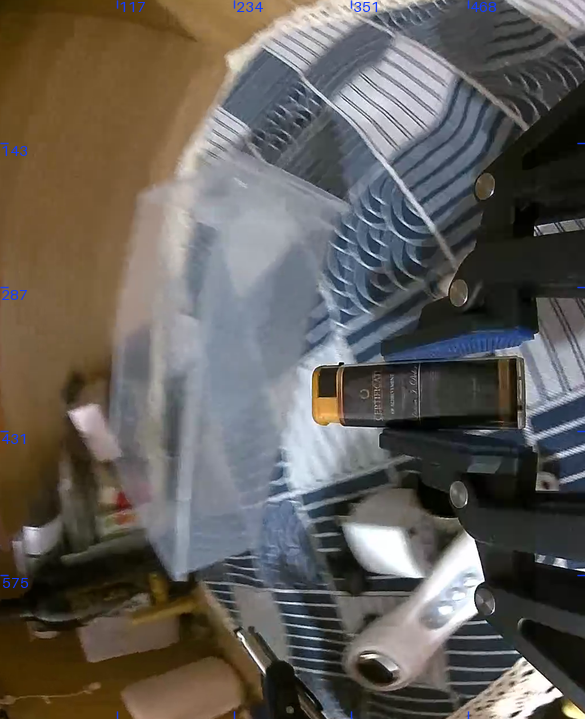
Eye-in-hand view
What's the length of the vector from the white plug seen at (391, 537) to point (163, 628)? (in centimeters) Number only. 44.3
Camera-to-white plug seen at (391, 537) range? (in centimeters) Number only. 12.6
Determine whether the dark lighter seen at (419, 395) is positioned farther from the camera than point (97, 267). No
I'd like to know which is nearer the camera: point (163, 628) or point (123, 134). point (123, 134)
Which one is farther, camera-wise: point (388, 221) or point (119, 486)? point (119, 486)
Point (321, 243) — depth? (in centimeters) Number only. 19.2
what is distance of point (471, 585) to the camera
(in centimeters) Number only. 11.0
